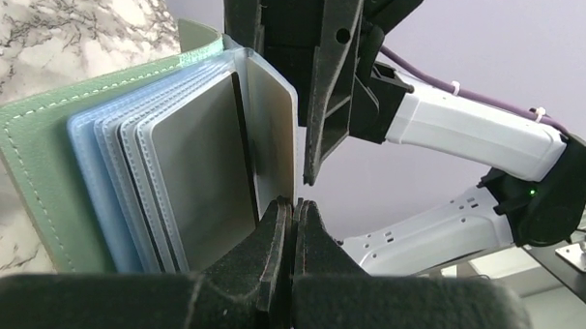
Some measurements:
lateral correction for the green card holder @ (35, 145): left
